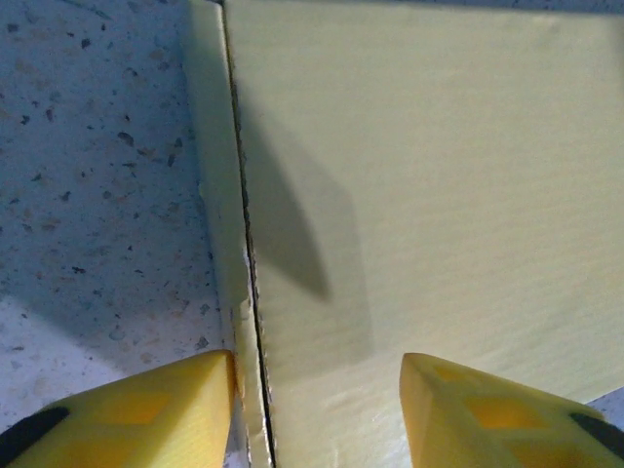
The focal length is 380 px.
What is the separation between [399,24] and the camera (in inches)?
4.21

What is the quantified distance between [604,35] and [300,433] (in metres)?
0.18

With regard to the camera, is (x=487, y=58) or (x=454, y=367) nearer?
(x=454, y=367)

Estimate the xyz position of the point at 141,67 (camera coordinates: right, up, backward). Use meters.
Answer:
(-0.042, 0.041, -0.093)

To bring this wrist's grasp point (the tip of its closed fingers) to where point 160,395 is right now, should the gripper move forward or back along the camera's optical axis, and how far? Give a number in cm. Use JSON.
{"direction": "back", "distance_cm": 2.3}

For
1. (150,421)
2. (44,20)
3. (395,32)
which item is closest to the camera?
(150,421)

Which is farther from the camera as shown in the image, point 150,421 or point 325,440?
point 325,440

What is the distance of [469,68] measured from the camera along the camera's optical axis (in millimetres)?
120

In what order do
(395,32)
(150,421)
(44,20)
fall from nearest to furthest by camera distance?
(150,421), (44,20), (395,32)

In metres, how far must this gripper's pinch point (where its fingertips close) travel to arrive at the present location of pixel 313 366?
0.01

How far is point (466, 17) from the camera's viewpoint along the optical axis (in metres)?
0.12

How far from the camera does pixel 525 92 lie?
5.18 inches

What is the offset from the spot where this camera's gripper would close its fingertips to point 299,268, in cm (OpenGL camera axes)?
(-0.5, 2.5, -1.0)

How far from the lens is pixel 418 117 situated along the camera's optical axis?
113 mm

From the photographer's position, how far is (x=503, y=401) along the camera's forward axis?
0.07 meters

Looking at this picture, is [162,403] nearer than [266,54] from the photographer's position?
Yes

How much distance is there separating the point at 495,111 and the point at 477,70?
15 millimetres

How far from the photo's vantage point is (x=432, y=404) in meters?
0.07

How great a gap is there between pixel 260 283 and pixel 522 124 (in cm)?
10.6

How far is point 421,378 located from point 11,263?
99mm

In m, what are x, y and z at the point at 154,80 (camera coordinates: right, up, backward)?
(-0.039, 0.038, -0.094)

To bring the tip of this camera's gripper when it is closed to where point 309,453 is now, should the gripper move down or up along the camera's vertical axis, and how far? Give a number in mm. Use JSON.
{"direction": "down", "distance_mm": 30}

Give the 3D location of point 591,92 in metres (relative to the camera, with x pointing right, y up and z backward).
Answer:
(0.107, 0.054, -0.144)

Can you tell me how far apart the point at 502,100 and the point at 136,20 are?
11.3cm

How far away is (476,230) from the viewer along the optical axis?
0.13 m

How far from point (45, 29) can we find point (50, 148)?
26mm

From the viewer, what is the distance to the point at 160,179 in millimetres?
100
